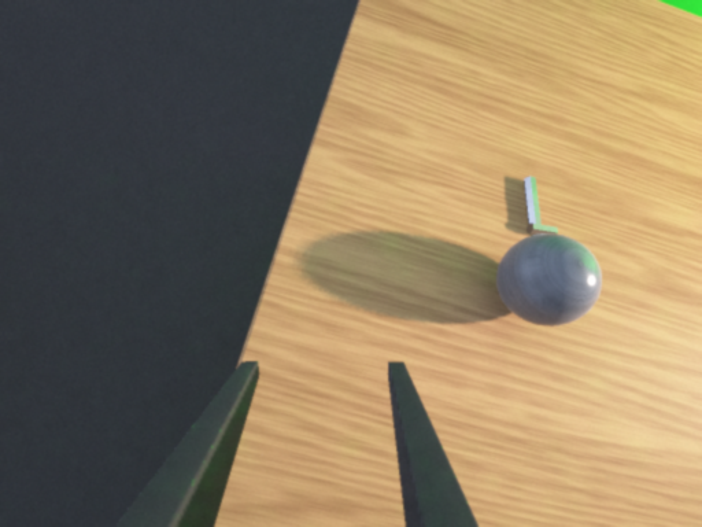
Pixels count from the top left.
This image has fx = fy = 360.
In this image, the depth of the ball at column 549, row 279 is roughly 19.6 cm.
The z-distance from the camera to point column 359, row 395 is 20.6 cm.
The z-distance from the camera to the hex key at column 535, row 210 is 26.5 cm.
